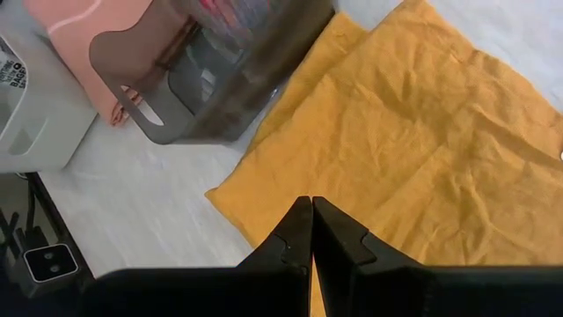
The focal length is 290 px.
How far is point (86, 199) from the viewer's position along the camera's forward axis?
0.356 metres

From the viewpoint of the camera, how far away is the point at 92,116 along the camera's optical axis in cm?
35.6

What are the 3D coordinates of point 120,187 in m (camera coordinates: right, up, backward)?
(-0.196, -0.034, -0.338)

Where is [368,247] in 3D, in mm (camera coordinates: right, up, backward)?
(19, -20, -66)

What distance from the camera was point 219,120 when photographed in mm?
225

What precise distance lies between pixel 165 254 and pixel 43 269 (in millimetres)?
145

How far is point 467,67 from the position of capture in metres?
0.201

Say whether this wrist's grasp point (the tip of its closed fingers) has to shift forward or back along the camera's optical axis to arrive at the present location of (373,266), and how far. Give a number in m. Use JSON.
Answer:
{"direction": "back", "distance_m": 0.051}

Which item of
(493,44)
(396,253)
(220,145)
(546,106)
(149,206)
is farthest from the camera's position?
(149,206)

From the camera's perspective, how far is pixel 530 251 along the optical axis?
186mm

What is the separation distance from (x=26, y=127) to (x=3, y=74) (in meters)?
0.086

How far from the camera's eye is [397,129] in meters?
0.226

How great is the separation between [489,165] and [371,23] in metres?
0.147

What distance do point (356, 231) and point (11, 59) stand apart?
17.19 inches

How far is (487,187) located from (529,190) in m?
0.023

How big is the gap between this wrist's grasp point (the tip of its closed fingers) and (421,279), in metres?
0.074

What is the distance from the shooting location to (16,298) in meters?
0.310

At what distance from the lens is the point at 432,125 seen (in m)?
0.215

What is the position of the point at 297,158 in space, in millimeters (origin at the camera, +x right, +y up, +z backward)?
(10, 1, -247)

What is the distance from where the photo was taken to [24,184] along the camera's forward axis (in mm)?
396

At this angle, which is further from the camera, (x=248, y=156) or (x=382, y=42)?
(x=248, y=156)

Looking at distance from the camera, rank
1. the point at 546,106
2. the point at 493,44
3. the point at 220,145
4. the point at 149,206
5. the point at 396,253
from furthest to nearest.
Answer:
1. the point at 149,206
2. the point at 220,145
3. the point at 493,44
4. the point at 546,106
5. the point at 396,253

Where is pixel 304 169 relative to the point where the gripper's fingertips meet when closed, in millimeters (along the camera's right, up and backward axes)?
(6, 10, -137)

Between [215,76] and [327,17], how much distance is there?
128 millimetres

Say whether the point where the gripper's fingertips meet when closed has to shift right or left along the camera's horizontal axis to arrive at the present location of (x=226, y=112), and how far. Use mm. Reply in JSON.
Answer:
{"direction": "left", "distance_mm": 57}

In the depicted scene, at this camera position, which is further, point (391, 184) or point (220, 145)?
point (220, 145)
